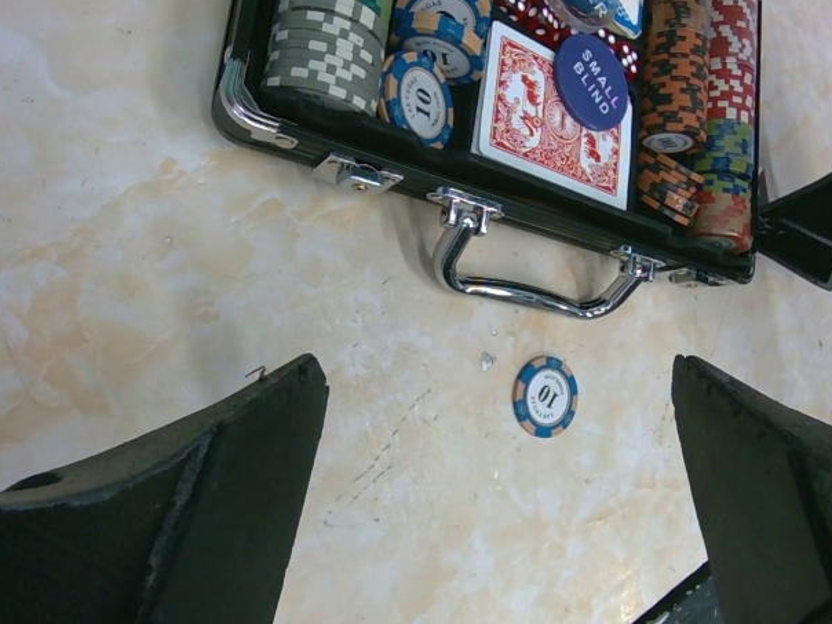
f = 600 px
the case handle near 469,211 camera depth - 9 inches
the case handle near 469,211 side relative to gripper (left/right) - left
